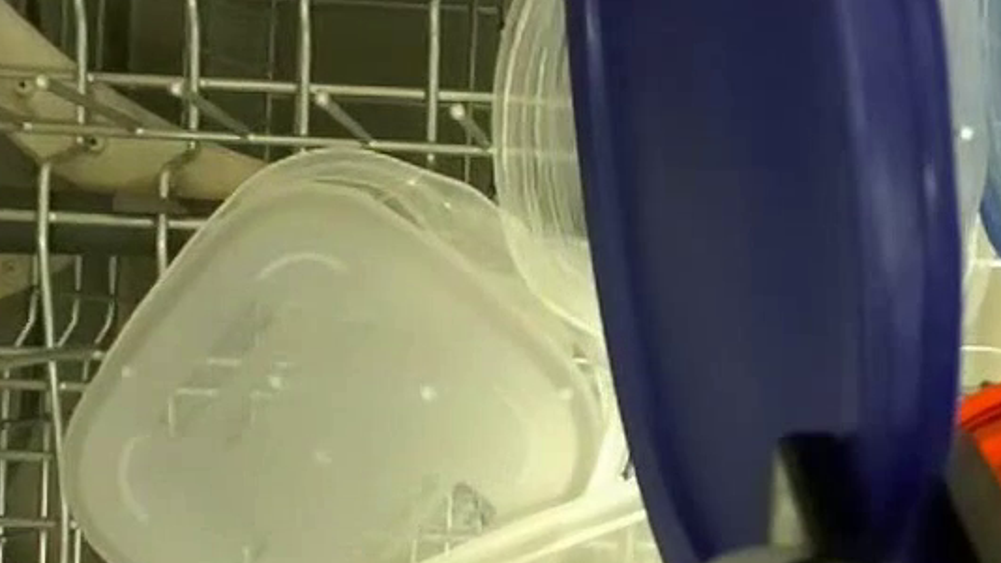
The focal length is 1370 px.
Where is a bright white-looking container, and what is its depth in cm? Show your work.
Position in the image: (343, 408)
Endpoints: (68, 493), (524, 287)
Size in pixels = sqrt((524 - 68)^2 + (493 - 287)^2) = 500 px
Real size ≈ 15.1 cm
Depth = focal length * real size / size in pixels = 1370 * 15.1 / 500 = 41.4 cm
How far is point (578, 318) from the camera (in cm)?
42.8
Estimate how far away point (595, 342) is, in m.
0.426
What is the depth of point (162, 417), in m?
0.410
